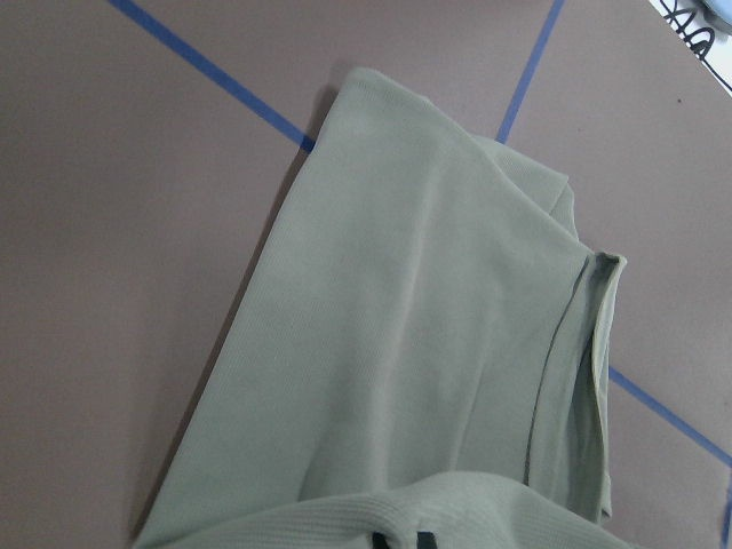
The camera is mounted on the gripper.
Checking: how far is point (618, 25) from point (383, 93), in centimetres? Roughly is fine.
I get 32 cm.
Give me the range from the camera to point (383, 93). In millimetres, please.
Depth: 392 mm.
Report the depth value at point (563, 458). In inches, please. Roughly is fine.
The depth is 17 in.
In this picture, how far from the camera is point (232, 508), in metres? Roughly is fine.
0.30 m.
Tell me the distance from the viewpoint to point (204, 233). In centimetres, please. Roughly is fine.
About 32 cm.
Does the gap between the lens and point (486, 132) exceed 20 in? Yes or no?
no
